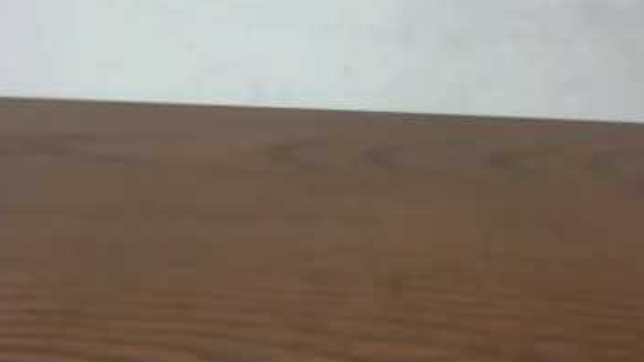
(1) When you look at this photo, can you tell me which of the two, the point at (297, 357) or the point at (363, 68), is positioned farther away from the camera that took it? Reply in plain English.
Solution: Between the point at (363, 68) and the point at (297, 357), the one that lies farther from the camera is the point at (363, 68).
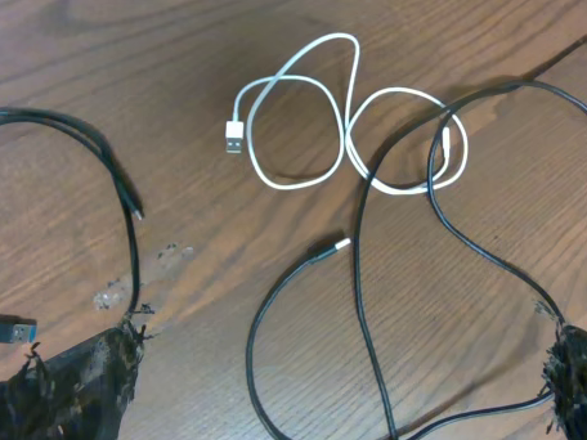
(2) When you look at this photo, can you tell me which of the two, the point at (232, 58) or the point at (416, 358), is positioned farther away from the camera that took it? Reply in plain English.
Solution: Between the point at (416, 358) and the point at (232, 58), the one that lies farther from the camera is the point at (232, 58).
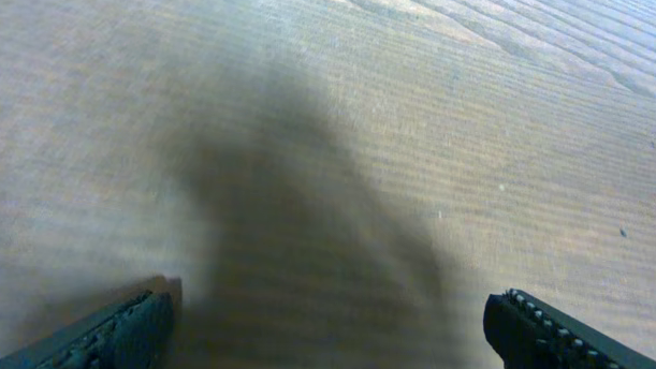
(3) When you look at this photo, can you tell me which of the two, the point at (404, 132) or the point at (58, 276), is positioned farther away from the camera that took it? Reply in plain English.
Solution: Between the point at (58, 276) and the point at (404, 132), the one that lies farther from the camera is the point at (404, 132).
